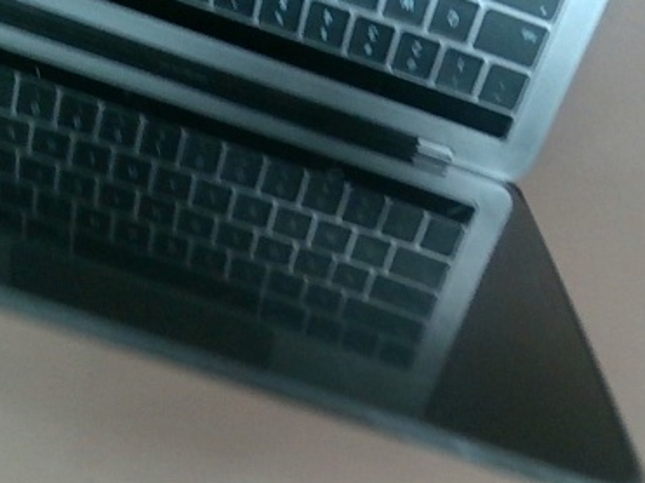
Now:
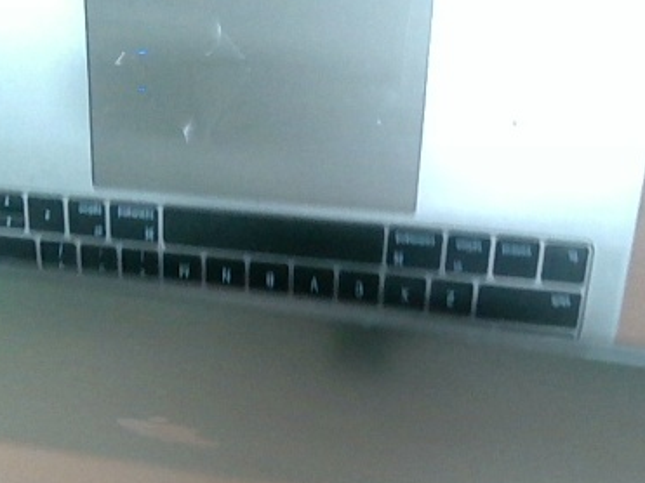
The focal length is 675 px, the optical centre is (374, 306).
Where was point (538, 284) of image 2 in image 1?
out of view
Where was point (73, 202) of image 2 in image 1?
out of view
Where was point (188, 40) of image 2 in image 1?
out of view
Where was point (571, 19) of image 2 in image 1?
out of view
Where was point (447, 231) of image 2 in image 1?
out of view
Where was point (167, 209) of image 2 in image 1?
out of view
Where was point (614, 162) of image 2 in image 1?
out of view
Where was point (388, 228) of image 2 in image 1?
out of view
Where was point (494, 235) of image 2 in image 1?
out of view
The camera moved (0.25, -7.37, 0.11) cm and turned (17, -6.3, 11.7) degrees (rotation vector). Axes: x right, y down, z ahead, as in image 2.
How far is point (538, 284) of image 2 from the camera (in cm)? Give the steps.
Match in image 1: out of view, so can't triangulate
Depth by eye ≈ 26.4 cm
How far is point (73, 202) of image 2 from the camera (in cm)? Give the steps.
Match in image 1: out of view, so can't triangulate
Depth by eye ≈ 28.0 cm
